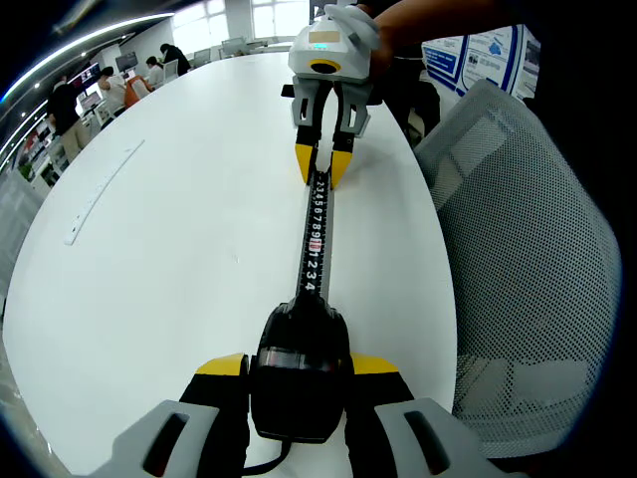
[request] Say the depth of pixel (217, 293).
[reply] Close to 18.1 cm.
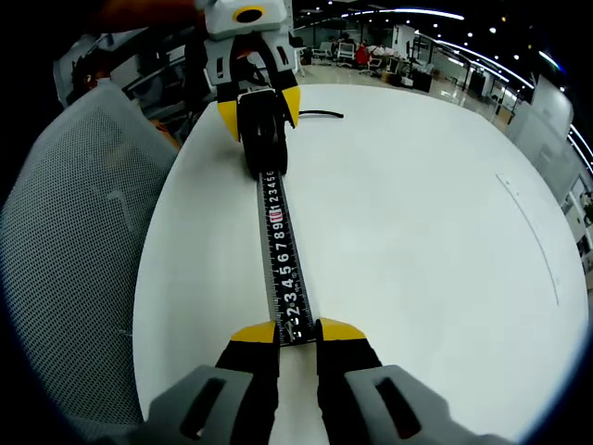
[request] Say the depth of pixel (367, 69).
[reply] Close to 333.6 cm.
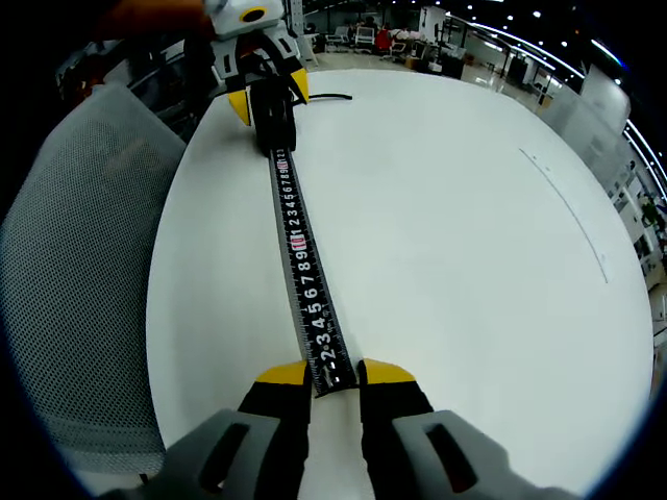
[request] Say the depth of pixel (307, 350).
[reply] Close to 11.8 cm.
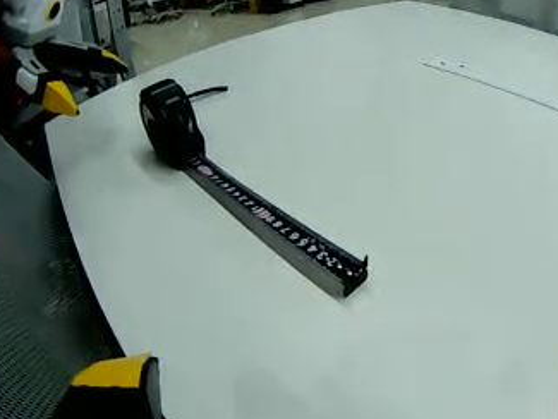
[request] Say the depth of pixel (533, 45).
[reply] Close to 65.0 cm.
